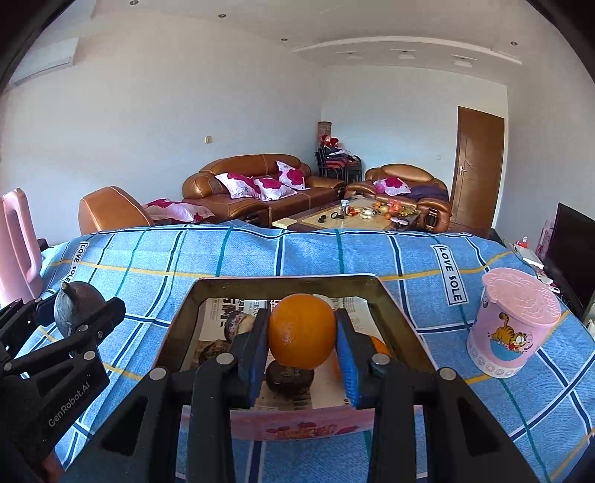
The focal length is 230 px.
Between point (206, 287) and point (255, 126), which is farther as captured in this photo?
point (255, 126)

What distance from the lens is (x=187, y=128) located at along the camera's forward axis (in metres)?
2.027

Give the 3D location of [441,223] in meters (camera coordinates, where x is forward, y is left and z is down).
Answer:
(2.556, -1.844, -0.427)

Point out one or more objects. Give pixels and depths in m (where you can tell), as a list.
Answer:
- dark fruit (289,377): 0.149 m
- blue checked cloth (260,253): 0.287 m
- pink cartoon cup (511,321)
- box (208,288): 0.235 m

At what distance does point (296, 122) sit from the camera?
11.209 feet

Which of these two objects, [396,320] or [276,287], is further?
[276,287]

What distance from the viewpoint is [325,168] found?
12.018 feet

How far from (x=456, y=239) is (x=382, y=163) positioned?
3.923m

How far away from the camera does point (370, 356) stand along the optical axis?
0.253 feet

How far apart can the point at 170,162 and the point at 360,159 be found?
3.156m

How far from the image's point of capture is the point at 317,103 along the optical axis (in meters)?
3.685

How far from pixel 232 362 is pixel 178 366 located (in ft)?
0.426

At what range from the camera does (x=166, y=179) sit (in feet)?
6.689

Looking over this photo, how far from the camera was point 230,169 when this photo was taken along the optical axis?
239.4 cm

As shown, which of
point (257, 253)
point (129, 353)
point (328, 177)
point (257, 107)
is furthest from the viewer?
point (328, 177)

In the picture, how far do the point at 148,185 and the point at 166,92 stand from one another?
104.2 centimetres

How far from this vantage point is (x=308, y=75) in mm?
3237

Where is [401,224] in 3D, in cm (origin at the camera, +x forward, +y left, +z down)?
(157.4, -75.8, -23.2)
